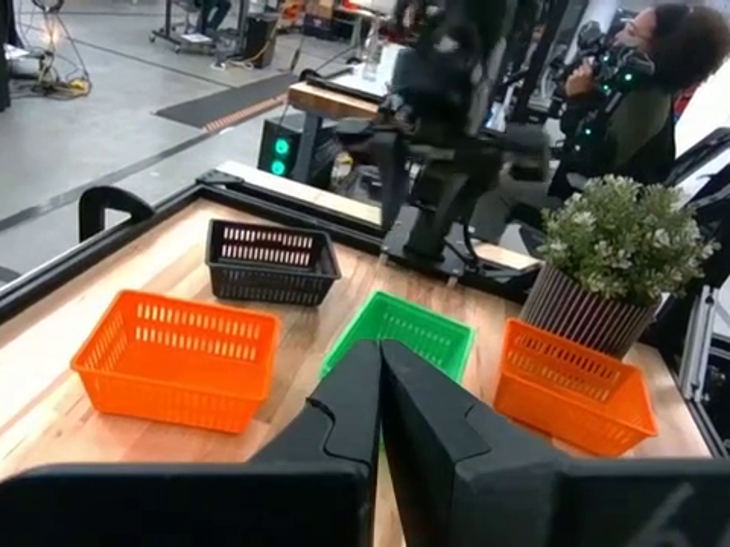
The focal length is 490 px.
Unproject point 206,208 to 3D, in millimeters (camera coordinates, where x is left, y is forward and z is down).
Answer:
(247, 751, -100)

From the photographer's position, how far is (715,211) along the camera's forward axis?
2.095 feet

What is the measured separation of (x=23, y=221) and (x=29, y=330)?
211.7cm

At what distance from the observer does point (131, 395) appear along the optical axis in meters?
0.383

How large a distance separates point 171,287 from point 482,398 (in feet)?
1.236

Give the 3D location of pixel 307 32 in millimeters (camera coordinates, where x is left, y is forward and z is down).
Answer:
(596, 5069, -2494)

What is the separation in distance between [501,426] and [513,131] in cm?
40.3

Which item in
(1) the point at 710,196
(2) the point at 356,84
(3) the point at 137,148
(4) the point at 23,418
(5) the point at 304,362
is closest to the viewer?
(4) the point at 23,418

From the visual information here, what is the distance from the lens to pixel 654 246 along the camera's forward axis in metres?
0.526

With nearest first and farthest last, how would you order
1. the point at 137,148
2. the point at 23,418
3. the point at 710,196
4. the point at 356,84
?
the point at 23,418 < the point at 710,196 < the point at 356,84 < the point at 137,148

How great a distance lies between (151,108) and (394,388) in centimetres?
429.4

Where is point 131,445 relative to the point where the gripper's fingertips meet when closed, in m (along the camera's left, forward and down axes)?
(0.191, 0.271, 0.118)

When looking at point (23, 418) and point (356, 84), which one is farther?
point (356, 84)

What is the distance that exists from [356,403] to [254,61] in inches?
226.27

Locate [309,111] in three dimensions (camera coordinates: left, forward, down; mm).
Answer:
(202, 1770, -583)

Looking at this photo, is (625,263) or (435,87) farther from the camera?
(625,263)

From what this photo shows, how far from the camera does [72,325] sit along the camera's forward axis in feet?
1.549

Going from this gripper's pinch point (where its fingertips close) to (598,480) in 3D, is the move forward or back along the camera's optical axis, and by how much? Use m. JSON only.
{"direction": "back", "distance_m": 0.075}

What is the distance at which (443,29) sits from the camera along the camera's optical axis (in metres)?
0.407

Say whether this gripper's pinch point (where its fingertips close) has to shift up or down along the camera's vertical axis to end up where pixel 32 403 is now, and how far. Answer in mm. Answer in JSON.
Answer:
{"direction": "down", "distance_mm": 87}

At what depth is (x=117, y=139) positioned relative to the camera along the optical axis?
3.154 meters

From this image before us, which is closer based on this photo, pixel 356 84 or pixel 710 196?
pixel 710 196

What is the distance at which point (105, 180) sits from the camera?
8.725 ft

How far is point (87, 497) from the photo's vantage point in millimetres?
33

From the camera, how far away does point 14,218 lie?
2.152m

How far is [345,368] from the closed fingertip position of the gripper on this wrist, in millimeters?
25

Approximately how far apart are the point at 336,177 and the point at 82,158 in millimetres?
1503
